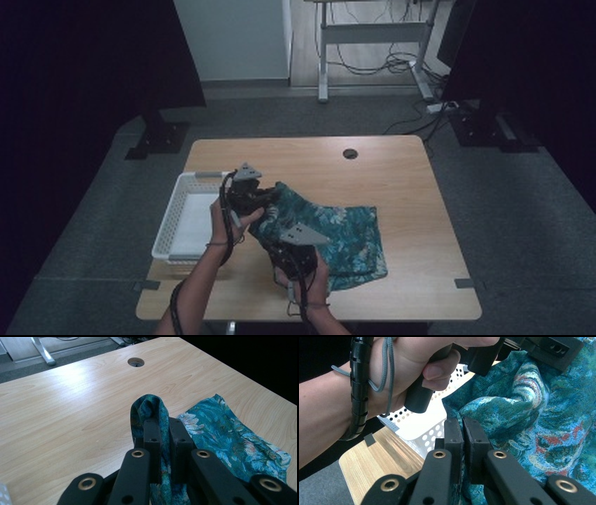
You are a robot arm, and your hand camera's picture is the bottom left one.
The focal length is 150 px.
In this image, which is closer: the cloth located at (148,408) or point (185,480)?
point (185,480)
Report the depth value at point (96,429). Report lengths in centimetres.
about 28.9 centimetres
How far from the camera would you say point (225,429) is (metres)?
about 0.292 metres
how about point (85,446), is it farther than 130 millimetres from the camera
yes
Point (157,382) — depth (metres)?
about 0.400 metres
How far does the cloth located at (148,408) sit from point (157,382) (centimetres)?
about 31.0 centimetres
